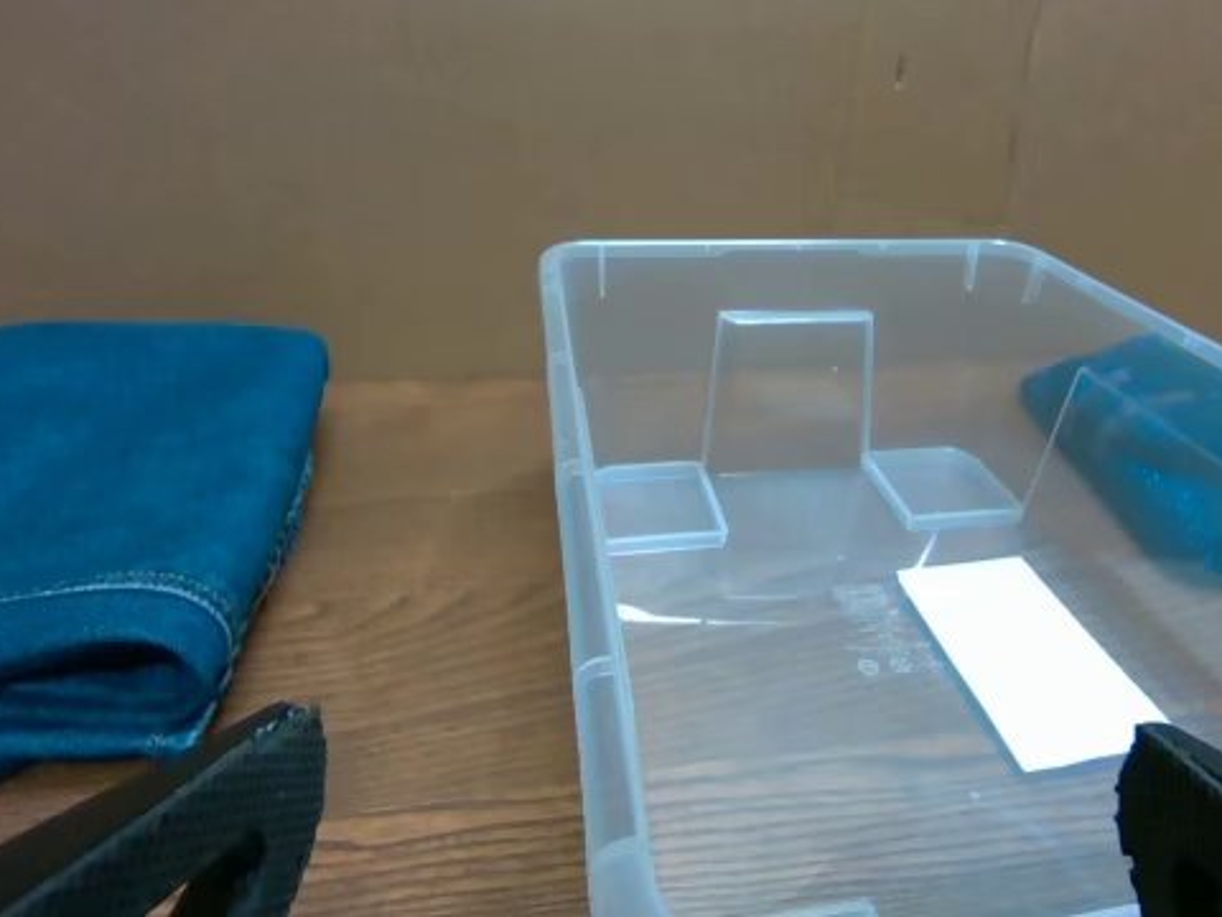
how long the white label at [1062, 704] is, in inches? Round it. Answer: 5 in
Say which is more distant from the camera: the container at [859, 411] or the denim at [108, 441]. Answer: the container
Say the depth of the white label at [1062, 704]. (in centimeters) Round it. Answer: 34 cm
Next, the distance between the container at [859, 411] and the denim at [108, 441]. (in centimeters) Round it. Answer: 38 cm
